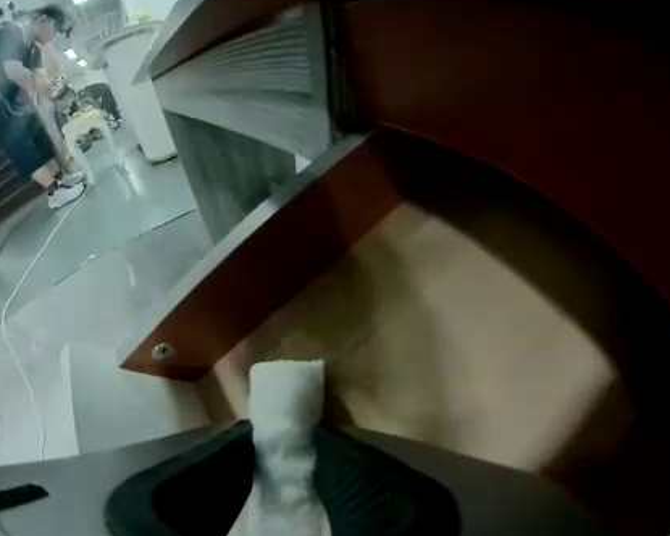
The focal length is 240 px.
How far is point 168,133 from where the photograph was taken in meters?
1.051

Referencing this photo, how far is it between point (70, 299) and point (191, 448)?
0.915m

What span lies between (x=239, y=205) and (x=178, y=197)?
1.062ft

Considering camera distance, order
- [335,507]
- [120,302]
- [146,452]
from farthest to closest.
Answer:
[120,302] → [335,507] → [146,452]

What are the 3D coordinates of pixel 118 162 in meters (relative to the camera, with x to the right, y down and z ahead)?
(-1.360, -0.767, 1.165)

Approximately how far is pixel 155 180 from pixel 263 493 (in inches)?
50.89

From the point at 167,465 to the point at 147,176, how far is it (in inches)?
54.11

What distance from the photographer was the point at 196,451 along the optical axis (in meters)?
0.055

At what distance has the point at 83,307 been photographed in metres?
0.519

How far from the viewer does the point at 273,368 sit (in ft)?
0.304

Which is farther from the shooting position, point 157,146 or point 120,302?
point 157,146

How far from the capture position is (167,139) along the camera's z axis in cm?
106.4

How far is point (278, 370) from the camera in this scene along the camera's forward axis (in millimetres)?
92

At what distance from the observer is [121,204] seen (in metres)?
0.797

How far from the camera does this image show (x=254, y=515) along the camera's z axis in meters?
0.074

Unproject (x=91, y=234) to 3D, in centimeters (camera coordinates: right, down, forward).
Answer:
(-92.1, -17.0, 65.3)

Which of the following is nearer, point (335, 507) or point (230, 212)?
point (335, 507)
